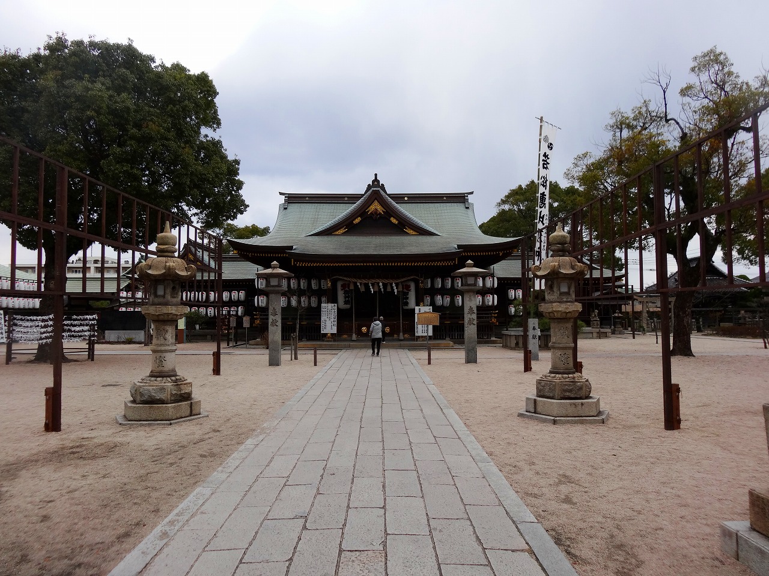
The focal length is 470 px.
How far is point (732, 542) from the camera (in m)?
2.824
